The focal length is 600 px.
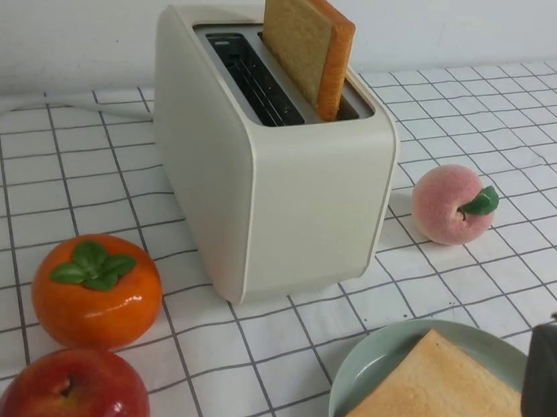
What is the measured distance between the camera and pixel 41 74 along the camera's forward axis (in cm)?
67.4

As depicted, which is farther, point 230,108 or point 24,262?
point 24,262

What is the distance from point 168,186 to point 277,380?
233 millimetres

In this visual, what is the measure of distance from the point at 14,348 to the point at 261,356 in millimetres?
167

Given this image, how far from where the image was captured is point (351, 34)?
1.279 ft

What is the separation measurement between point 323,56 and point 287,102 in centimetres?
4.4

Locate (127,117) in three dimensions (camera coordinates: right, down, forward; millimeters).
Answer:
(-160, -97, 664)

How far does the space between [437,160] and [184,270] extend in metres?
0.331

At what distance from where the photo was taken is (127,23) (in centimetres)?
67.0

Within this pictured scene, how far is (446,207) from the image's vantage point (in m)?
0.520

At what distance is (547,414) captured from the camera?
3.83 inches

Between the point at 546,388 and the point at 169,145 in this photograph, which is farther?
the point at 169,145

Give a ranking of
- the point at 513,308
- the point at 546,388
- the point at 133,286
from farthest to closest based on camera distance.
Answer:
the point at 513,308
the point at 133,286
the point at 546,388

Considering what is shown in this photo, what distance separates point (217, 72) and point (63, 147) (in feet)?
0.844

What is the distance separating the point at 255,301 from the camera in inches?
18.11

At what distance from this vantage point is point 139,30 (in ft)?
2.229

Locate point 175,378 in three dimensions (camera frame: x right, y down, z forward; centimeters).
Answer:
(-7.0, 11.7, 42.3)

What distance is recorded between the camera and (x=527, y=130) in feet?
2.552

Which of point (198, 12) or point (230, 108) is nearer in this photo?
point (230, 108)

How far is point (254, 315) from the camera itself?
47.8cm

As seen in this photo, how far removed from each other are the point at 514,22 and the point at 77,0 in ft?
1.981

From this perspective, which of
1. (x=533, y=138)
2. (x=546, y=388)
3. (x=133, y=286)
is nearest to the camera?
(x=546, y=388)

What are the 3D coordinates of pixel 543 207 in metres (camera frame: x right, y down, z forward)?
(0.293, -0.001, 0.644)
